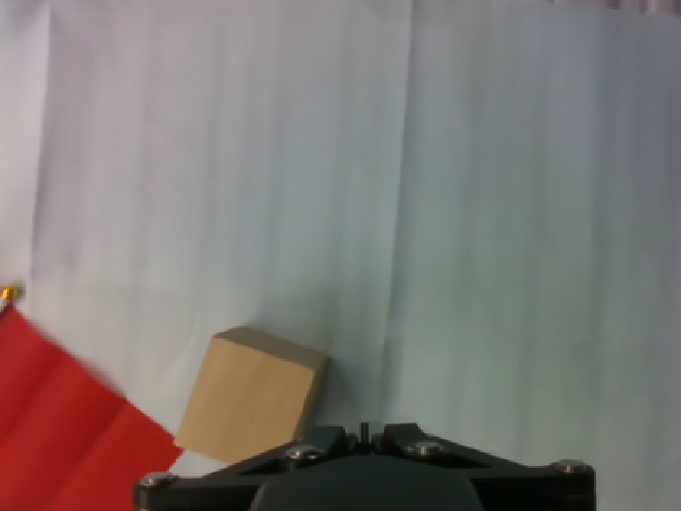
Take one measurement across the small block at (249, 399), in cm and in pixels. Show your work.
True size ≈ 6.1 cm
Edges: (197, 380), (307, 420)
Size in pixels = √((307 - 197)² + (420 - 380)²) = 117 px
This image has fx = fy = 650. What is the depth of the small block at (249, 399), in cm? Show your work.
Depth = focal length · true size / size in pixels = 650 · 6.1 / 117 = 33.9 cm
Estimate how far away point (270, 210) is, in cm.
39.5
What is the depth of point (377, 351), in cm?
39.6
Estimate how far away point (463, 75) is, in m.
0.39
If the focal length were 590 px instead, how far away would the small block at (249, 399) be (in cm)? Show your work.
Depth = focal length · true size / size in pixels = 590 · 6.1 / 117 = 30.8 cm
